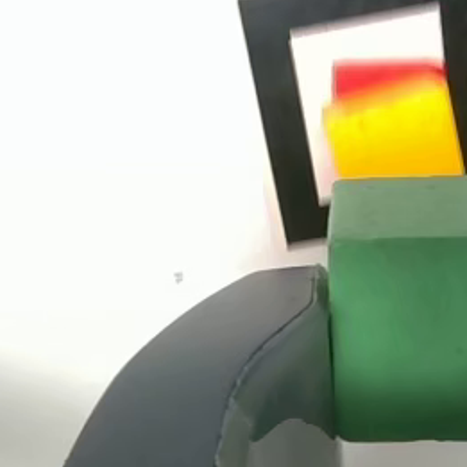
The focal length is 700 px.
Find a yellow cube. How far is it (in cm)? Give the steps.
Pixel: (392, 131)
Edge pixels: (330, 148), (453, 123)
Span in pixels = √((453 − 330)² + (148 − 123)²) = 126 px
Real span ≈ 3.9 cm
Distance = focal length × real span ÷ span in pixels = 700 × 3.9 ÷ 126 = 21.7 cm
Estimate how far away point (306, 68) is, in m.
0.287
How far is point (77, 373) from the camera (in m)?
0.343
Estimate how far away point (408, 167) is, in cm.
22.4
